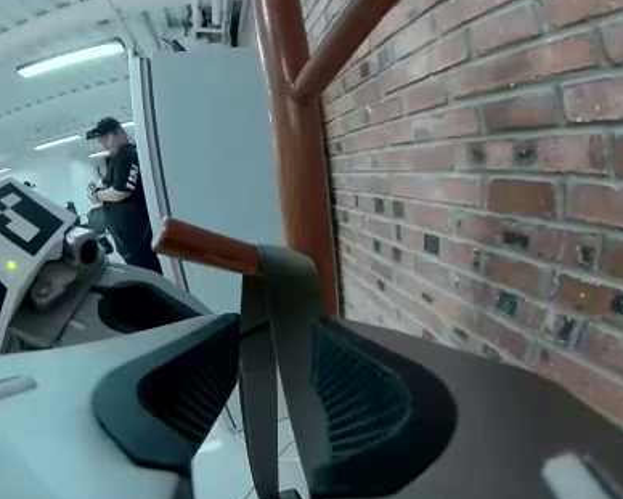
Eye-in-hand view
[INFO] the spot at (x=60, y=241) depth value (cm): 11
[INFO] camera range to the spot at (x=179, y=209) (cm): 64
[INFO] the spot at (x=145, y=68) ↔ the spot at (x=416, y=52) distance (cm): 71
